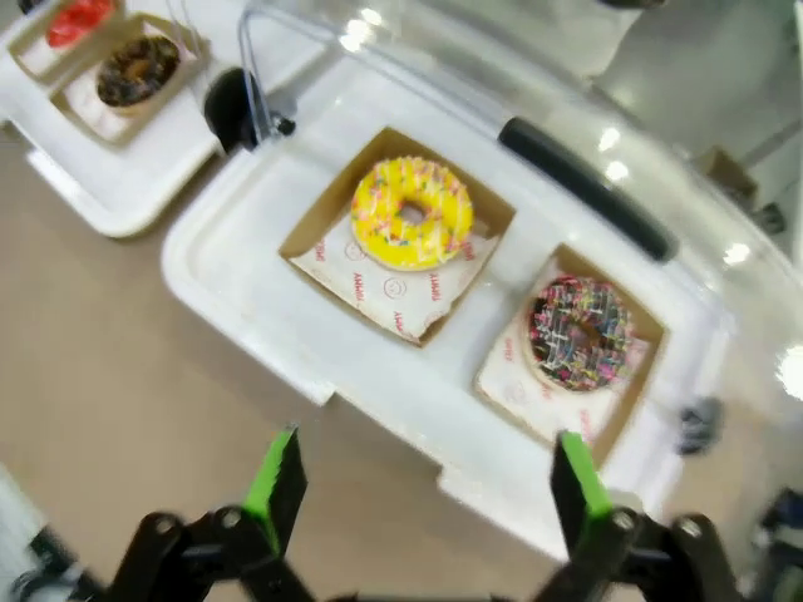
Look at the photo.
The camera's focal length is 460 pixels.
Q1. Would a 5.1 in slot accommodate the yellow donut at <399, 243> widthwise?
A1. yes

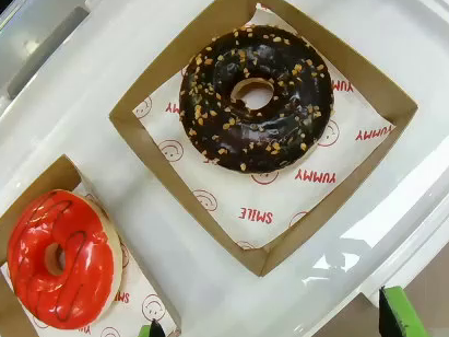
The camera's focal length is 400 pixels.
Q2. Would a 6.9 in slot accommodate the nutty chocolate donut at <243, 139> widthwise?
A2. yes

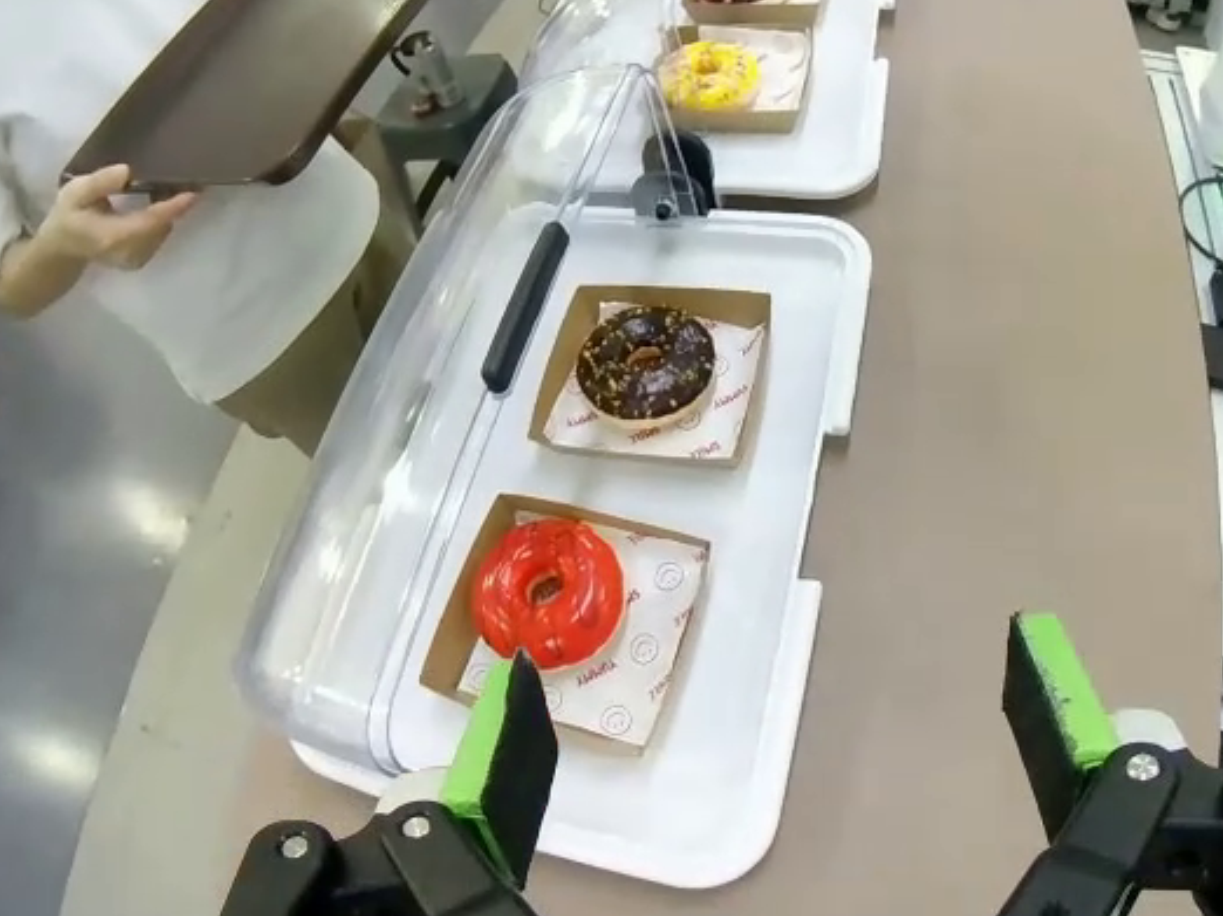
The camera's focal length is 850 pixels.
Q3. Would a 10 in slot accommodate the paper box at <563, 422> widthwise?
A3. yes

